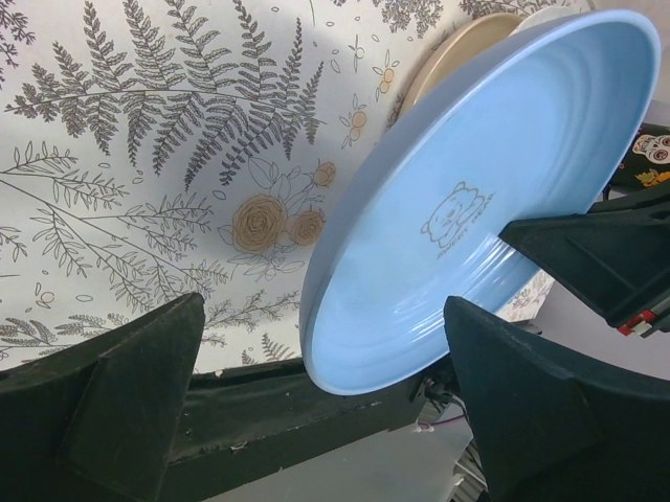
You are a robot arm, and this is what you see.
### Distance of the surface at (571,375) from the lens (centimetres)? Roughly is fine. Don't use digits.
eight centimetres

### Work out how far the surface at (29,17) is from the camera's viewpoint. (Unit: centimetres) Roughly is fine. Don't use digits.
fifteen centimetres

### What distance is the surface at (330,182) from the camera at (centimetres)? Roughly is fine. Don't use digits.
twenty-nine centimetres

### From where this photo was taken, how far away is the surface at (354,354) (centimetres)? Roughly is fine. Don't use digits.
twenty-one centimetres

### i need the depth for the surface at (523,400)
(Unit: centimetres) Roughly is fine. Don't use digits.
nine centimetres

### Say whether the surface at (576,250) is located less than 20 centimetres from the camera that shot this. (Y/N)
N

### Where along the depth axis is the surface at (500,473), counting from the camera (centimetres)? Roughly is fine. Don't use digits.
ten centimetres

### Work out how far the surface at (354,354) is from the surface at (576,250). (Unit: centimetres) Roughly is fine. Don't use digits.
fifteen centimetres

